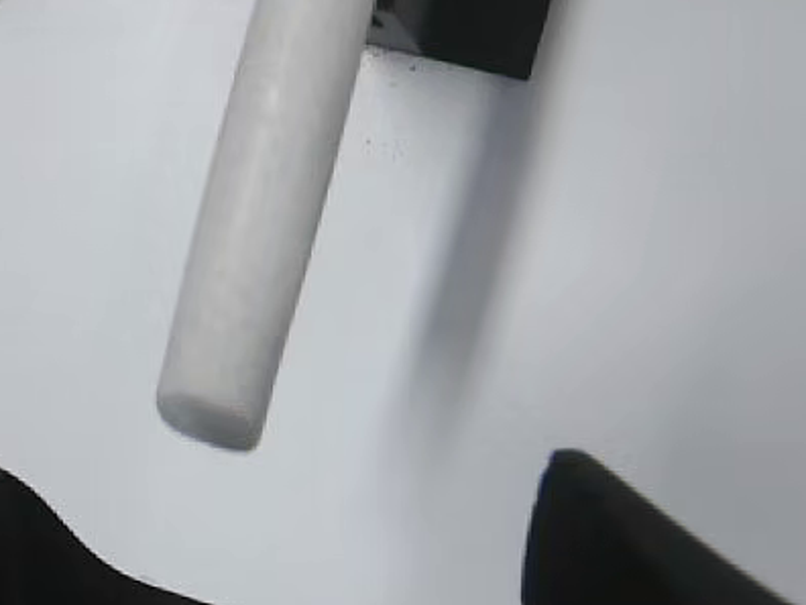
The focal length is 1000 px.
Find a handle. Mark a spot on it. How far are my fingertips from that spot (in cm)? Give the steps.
Where the fingertips would meet: pixel (273, 541), depth ≈ 12.1 cm
Handle: pixel (290, 102), depth ≈ 15.4 cm
Ahead = object depth - fingertip depth = 15.4 - 12.1 = 3.3 cm
Right of the fingertips ≈ 0.2 cm
Down from the fingertips ≈ -6.1 cm
Total distance = √(ahead² + right² + down²) = √(3.3² + 0.2² + (-6.1)²) = 6.9 cm
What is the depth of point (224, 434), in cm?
16.7
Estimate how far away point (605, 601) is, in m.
0.097
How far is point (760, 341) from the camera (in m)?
0.293
